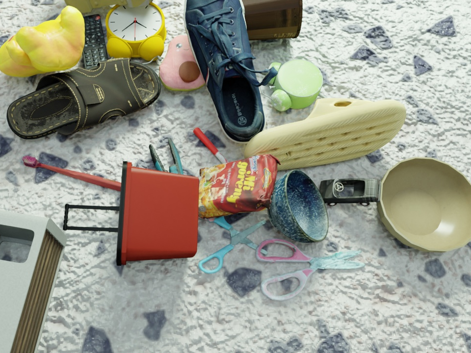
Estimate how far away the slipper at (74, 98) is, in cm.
75.9
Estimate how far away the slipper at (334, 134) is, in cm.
73.7
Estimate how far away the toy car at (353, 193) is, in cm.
70.8
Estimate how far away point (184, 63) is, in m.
0.783
